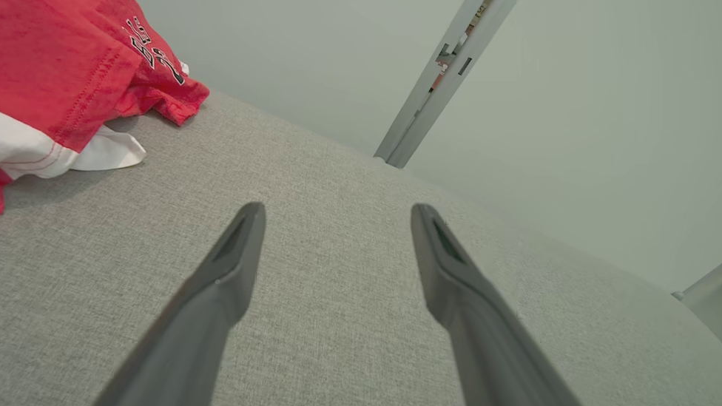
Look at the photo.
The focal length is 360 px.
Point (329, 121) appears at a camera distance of twenty-nine inches.
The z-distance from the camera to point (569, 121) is thirty inches.
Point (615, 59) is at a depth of twenty-eight inches.
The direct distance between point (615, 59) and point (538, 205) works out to thirteen inches.
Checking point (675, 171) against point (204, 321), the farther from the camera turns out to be point (675, 171).
